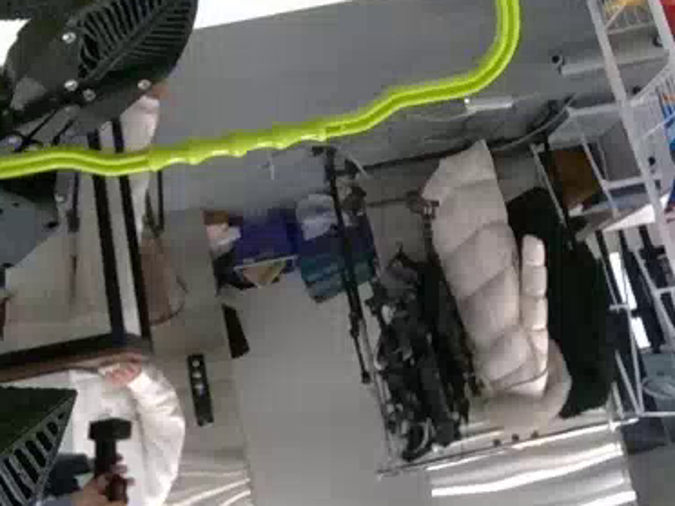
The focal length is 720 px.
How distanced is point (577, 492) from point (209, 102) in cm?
265.5

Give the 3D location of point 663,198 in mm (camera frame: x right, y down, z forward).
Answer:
(718, -121, 1567)

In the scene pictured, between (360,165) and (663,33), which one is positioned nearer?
(663,33)

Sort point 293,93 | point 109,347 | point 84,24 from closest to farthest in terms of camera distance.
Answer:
point 84,24 → point 109,347 → point 293,93

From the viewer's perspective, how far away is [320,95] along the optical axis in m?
2.887

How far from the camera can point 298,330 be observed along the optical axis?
16.244 ft

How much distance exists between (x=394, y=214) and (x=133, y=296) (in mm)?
1812

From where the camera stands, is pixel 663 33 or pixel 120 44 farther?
pixel 663 33

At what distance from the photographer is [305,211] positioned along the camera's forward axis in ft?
13.827

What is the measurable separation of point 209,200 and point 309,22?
177.2 centimetres

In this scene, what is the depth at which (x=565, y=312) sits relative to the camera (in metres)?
3.303

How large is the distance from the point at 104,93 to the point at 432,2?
2204mm

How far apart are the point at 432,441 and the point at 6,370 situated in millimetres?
2085

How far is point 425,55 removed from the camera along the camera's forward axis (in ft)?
8.925

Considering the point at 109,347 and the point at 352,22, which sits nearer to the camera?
the point at 109,347

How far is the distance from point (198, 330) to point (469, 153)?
1.706 meters

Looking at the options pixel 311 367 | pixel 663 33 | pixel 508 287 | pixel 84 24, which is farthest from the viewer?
pixel 311 367

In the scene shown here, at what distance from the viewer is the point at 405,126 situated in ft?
10.878

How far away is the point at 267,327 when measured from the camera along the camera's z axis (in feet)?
16.297

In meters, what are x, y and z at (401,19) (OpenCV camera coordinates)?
(0.223, -0.811, 2.415)

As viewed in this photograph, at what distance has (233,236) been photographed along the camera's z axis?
4.236 m

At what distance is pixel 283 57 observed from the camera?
2.528 meters

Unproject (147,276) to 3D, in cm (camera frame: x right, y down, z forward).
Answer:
(-69.5, 8.4, 262.2)
